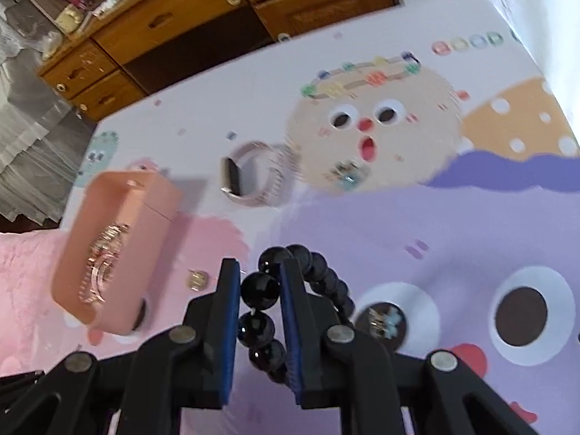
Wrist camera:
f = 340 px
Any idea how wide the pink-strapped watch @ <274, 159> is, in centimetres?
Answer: 6.5 cm
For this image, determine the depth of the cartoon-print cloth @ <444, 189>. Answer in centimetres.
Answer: 23.3 cm
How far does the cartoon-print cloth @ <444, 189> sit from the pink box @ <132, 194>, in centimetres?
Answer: 35.8 cm
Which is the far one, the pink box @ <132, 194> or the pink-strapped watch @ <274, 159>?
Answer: The pink box
